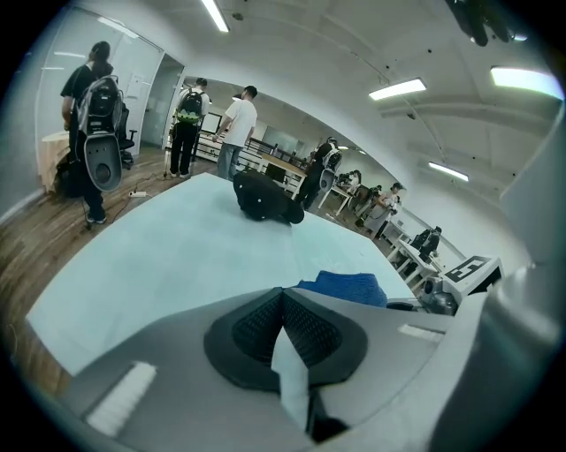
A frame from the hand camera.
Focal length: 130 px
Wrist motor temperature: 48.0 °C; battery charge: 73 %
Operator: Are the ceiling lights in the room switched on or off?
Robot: Switched on
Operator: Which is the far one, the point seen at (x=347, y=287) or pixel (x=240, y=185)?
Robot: Looks like pixel (x=240, y=185).
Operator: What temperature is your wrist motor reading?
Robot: 48.0 °C
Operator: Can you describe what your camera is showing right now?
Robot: A black cap and something blue lie on a pale tabletop in front of my gripper, with several people standing in the room beyond.
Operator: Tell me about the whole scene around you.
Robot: I'm looking through a wide-angle lens over a light-coloured table that has a black cap and a blue item on it. Behind it is a white-walled room with a wooden-looking floor, where several people are standing, some wearing packs on their backs. Further back there are more desks and equipment under bright ceiling lights.
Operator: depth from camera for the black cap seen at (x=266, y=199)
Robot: That's 37.2 centimetres.
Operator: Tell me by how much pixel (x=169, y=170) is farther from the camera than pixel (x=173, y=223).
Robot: Something like 164.0 centimetres.
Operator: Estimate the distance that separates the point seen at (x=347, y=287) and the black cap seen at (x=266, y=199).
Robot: approx 30.0 centimetres
